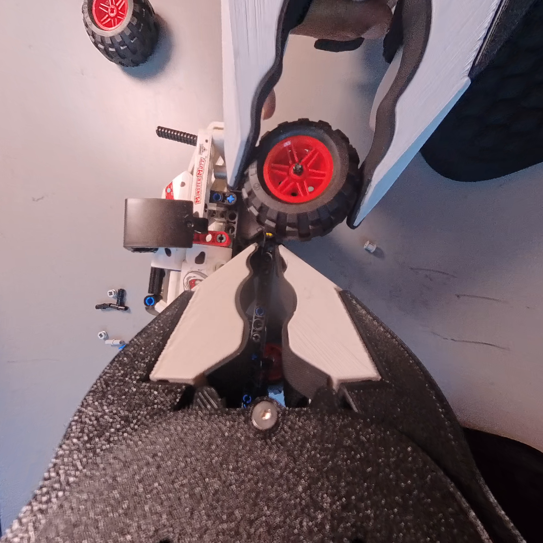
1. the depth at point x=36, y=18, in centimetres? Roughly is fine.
approx. 21 cm
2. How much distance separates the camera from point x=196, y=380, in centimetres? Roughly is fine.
approx. 6 cm
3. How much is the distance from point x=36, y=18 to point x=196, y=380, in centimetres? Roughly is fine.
approx. 36 cm
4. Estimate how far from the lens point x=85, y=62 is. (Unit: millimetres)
approx. 208 mm
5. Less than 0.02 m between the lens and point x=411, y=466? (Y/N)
N
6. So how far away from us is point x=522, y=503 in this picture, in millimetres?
approx. 173 mm
